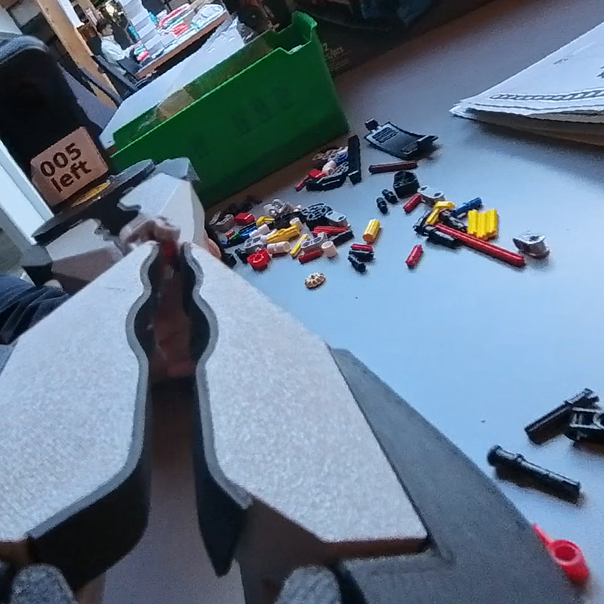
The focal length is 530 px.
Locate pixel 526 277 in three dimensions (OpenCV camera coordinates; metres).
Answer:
(0.092, -0.011, 0.265)

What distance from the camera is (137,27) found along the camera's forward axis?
392.8 cm

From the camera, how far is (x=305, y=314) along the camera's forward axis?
317 millimetres

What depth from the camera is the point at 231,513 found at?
0.229ft

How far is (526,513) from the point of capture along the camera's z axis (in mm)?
180

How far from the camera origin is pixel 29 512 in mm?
60

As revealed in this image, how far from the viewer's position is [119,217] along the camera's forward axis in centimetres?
24.0

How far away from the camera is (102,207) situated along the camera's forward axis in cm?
23.6

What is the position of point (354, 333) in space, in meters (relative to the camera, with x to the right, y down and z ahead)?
(0.021, 0.016, 0.283)

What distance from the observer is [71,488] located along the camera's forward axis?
0.211 ft

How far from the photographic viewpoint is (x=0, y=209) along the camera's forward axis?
13.442 ft
